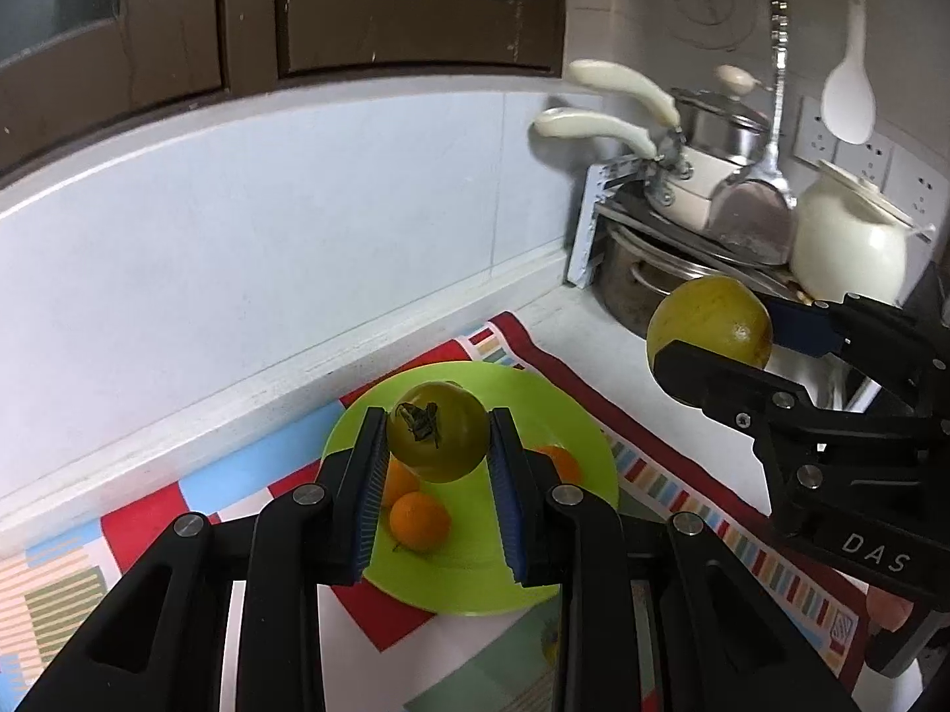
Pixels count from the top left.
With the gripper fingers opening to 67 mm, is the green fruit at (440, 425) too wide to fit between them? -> No.
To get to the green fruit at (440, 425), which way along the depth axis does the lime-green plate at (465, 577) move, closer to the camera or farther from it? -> Closer.
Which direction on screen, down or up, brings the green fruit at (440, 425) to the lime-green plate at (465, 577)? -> Down.
